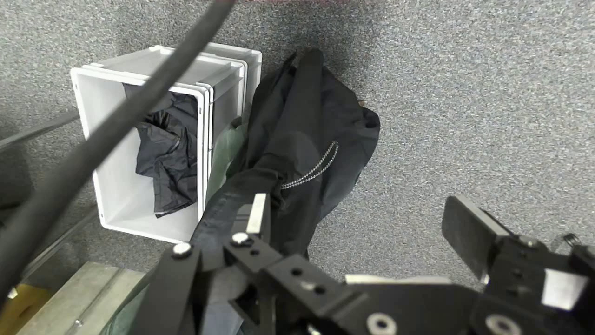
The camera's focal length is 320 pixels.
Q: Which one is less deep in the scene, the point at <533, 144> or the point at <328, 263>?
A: I'd say the point at <533, 144>.
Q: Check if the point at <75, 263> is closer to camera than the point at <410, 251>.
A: nope
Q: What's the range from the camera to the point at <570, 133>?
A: The depth is 1.52m.
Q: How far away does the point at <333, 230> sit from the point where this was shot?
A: Estimated at 1.99m.
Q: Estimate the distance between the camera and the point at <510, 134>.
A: Its depth is about 1.56m.
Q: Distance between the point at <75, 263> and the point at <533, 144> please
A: I get 3.15m.
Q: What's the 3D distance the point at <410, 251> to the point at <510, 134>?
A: The distance is about 0.87m.
